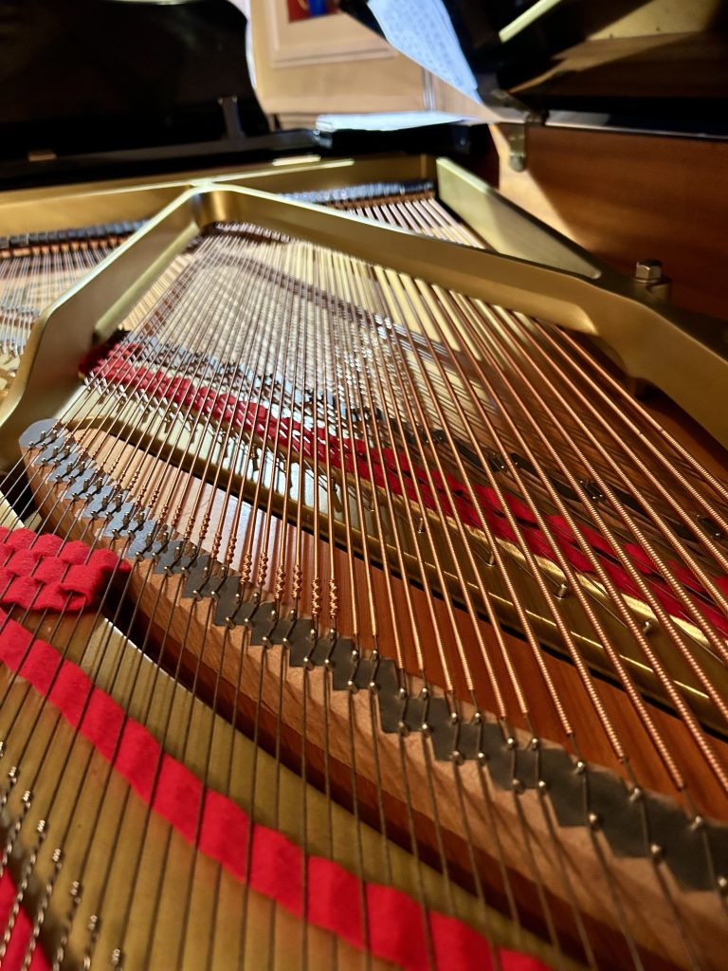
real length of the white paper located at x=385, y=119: 27 cm
